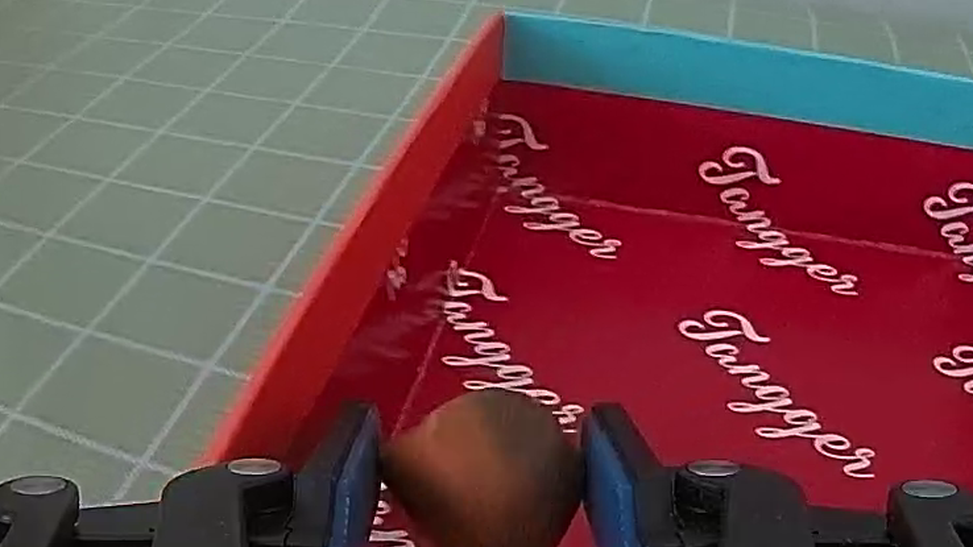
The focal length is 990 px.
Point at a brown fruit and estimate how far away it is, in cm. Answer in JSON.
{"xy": [487, 471], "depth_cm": 12.5}
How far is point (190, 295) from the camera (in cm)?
25.3
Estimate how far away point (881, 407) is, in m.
0.220
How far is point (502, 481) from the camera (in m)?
0.124
